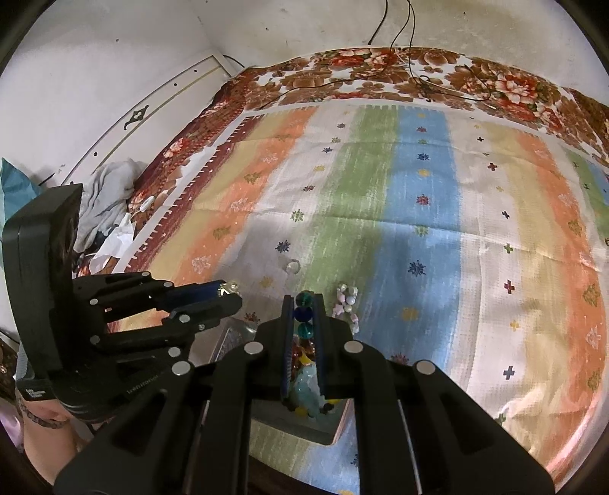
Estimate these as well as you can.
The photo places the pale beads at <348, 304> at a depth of 275 mm.
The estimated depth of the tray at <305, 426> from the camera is 200 mm.
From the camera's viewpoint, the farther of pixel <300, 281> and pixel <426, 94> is pixel <426, 94>.
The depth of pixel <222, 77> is 954 mm.
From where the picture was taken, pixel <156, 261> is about 407 mm away.
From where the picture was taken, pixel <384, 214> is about 329 mm away.
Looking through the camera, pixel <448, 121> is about 422 mm away.
